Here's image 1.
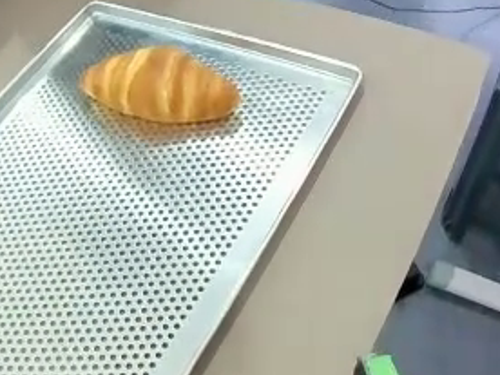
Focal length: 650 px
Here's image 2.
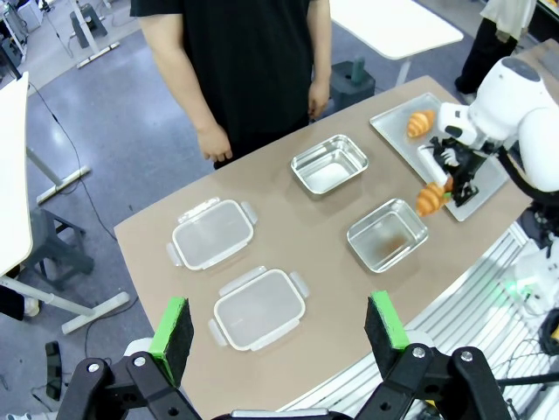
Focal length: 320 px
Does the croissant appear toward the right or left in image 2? right
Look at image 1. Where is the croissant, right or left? left
